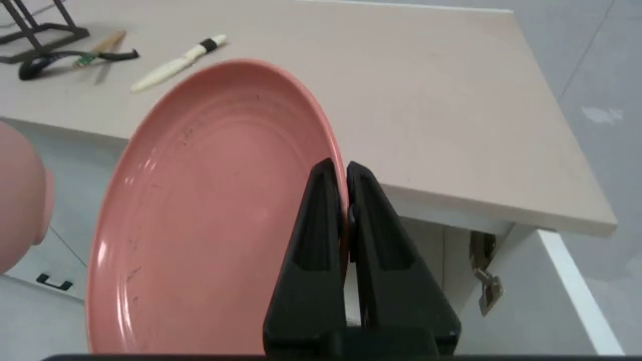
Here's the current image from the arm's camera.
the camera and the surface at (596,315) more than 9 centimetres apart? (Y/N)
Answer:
Y
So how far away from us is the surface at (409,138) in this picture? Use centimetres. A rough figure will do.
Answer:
Approximately 31 centimetres
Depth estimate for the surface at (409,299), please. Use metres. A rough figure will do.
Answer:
Approximately 0.07 metres
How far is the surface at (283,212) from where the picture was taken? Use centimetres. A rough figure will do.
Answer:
Approximately 14 centimetres
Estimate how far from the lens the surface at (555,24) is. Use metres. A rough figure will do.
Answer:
Approximately 0.66 metres
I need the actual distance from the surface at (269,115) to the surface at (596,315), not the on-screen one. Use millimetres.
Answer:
Approximately 259 millimetres
